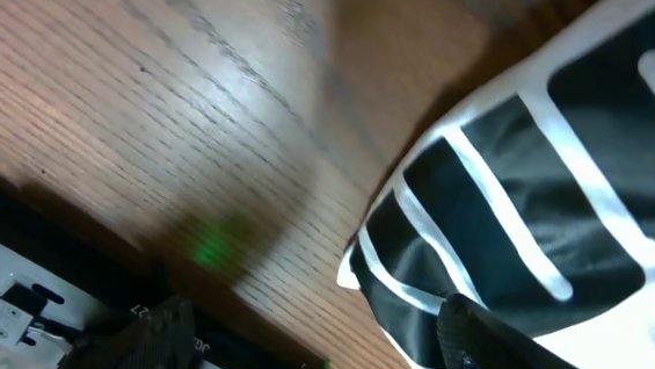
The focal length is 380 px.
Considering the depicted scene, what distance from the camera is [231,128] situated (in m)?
0.162

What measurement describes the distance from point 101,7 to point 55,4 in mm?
19

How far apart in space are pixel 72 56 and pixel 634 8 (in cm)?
19.7

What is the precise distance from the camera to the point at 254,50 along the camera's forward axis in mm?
147

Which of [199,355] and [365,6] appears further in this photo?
[199,355]

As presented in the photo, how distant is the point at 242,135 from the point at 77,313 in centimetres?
12.1

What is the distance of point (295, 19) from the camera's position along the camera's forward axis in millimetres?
141

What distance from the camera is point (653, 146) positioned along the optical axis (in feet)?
0.369

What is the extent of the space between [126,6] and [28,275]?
13.0 centimetres

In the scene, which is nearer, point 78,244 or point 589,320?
point 589,320

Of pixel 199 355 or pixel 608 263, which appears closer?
pixel 608 263

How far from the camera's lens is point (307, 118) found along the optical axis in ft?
0.521

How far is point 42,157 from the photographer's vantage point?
17.3 centimetres

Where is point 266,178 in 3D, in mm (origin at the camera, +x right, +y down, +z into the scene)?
(-28, -3, 173)

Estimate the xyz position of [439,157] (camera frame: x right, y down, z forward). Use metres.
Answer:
(0.041, -0.010, 0.141)

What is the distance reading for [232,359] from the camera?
202 millimetres

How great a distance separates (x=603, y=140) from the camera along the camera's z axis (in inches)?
4.60

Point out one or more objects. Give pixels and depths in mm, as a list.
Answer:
- striped T-shirt [547,181]: 128 mm
